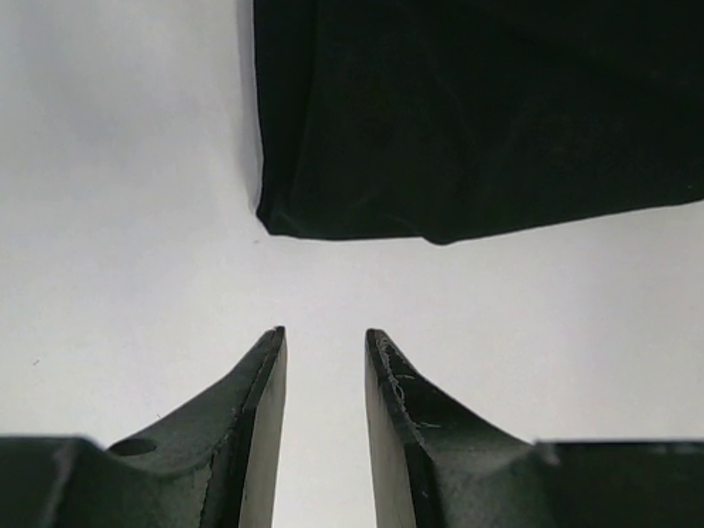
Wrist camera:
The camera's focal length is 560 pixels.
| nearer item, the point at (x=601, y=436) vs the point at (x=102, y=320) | The point at (x=102, y=320) |
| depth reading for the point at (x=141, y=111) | 7.5 inches |
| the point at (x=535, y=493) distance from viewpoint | 1.4 inches |
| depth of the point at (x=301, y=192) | 7.7 inches |
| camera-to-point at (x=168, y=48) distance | 7.3 inches |
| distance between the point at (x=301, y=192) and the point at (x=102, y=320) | 3.9 inches |
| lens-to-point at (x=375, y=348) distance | 5.0 inches |
